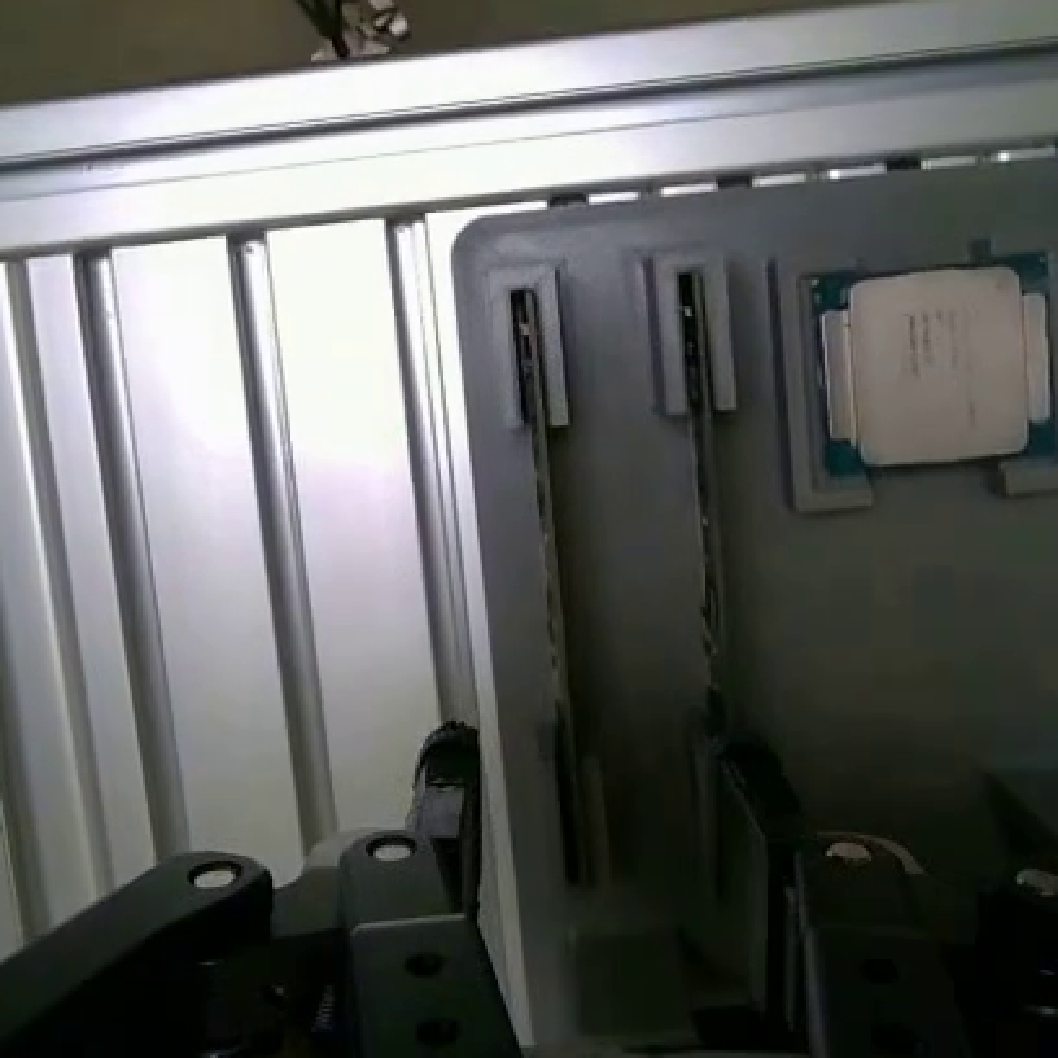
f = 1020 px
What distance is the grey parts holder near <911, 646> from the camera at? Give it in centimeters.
24.1 centimeters
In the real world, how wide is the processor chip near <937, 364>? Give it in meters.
0.049 meters
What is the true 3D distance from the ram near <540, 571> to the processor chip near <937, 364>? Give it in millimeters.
100 millimeters
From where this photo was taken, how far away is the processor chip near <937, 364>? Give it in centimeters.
22.2 centimeters
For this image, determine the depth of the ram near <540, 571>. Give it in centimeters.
24.0 centimeters
